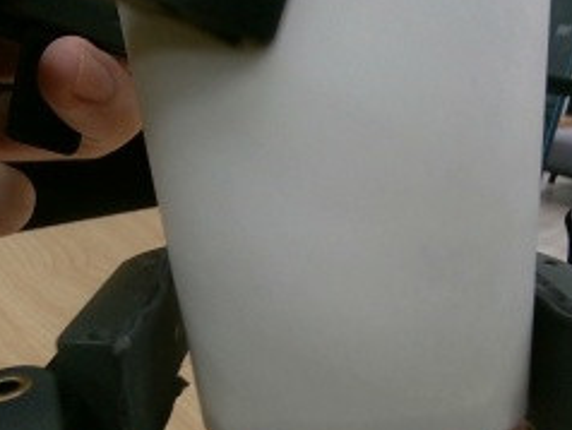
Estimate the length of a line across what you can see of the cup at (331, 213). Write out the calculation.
True size ≈ 5.0 cm
Endpoints: (162, 213), (537, 213)
Size in pixels = 537 − 162 = 375 px
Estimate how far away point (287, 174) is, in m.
0.06
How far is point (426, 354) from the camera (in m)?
0.06
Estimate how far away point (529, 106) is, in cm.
6.3
